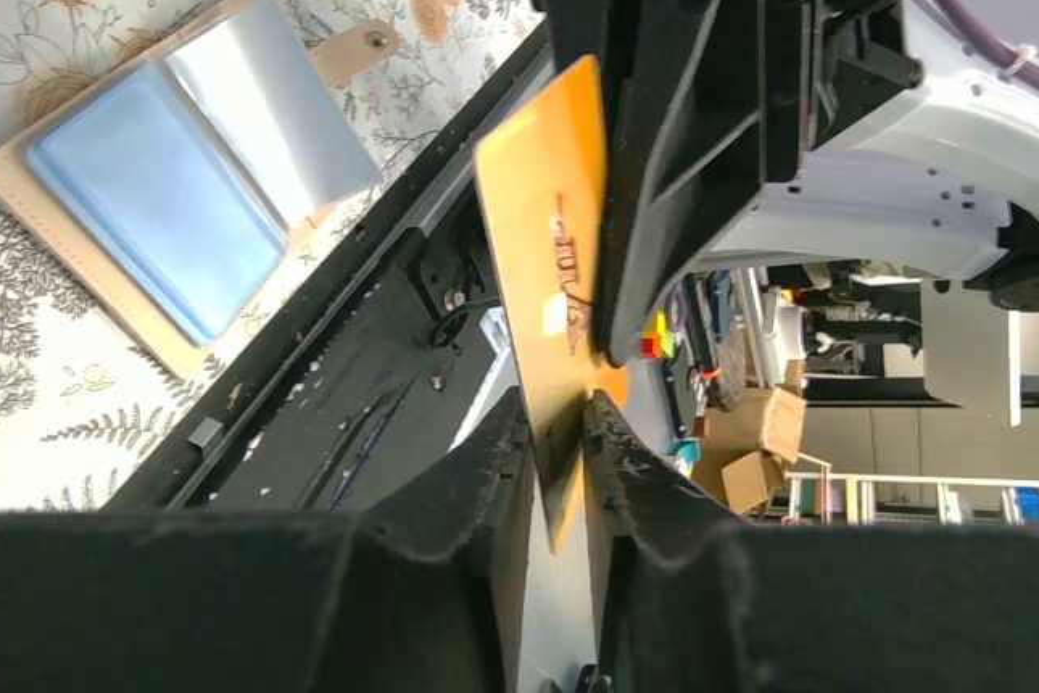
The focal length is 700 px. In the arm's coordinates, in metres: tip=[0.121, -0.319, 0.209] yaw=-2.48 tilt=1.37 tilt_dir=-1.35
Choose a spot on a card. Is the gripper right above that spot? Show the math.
Card: pixel (548, 244)
Spot straight below the gripper: (30, 421)
Offset right in the picture ≈ -0.029 m (measured in the arm's xy plane; from this camera angle, the point appears right of the landing spot)
Offset up in the picture ≈ 0.024 m
Picture right, in the arm's axes = (cos(yaw), sin(yaw)) = (cos(-2.48), sin(-2.48)) = (-0.789, -0.614)
Picture up, in the arm's axes = (-sin(yaw), cos(yaw)) = (0.614, -0.789)
Move = offset right * picture right + offset up * picture up = -0.029 * (-0.789, -0.614) + 0.024 * (0.614, -0.789) = (0.038, -0.001) m
Goal = tip + move = (0.121, -0.319) + (0.038, -0.001) = (0.159, -0.320) m
Length of the move = sqrt(0.038^2 + (-0.001)^2) = 0.038 m
Lined up (within 0.02 m)? 0.038 >= 0.02, so no
